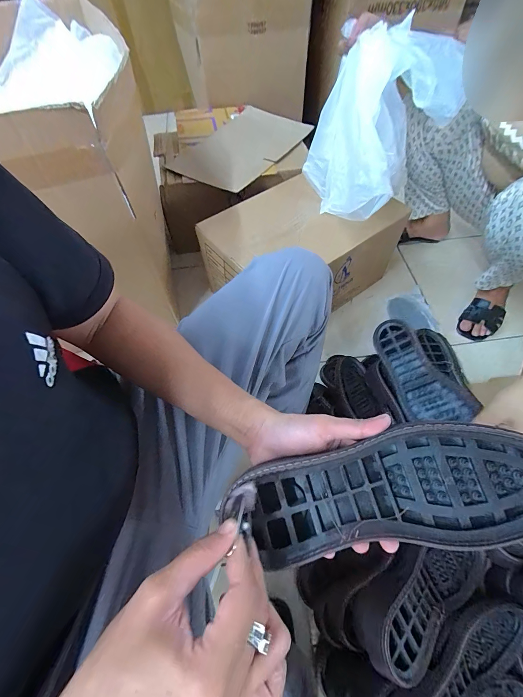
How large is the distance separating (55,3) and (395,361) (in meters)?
1.065

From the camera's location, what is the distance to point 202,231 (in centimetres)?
69.4

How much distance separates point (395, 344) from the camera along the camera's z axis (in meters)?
0.569

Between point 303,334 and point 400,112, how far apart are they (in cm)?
50.7

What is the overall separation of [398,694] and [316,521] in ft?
1.116

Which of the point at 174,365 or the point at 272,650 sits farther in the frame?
the point at 174,365

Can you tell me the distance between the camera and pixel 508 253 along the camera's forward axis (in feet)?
1.990

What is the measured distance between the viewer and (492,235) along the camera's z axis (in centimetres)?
61.9

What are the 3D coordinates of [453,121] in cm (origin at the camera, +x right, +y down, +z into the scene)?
(42.6, -50.2, 65.8)

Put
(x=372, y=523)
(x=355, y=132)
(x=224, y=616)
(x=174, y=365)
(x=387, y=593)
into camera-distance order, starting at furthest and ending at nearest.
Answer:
(x=355, y=132) > (x=387, y=593) > (x=174, y=365) > (x=372, y=523) > (x=224, y=616)

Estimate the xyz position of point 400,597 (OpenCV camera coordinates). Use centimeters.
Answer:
(18.2, 32.6, 38.9)

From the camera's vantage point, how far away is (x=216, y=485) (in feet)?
1.095

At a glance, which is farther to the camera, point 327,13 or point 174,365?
point 327,13

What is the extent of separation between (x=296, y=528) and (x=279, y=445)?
66 millimetres

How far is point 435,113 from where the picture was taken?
54.3cm

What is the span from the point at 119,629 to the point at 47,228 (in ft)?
0.880

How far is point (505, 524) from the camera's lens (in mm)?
228

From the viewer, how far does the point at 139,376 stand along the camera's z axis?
0.308 metres

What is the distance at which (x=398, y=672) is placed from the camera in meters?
0.346

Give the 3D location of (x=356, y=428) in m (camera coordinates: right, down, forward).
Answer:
(0.079, 0.067, 0.249)

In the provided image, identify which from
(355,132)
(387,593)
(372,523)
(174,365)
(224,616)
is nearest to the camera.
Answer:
(224,616)

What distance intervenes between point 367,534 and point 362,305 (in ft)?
2.419

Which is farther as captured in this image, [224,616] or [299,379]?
[299,379]
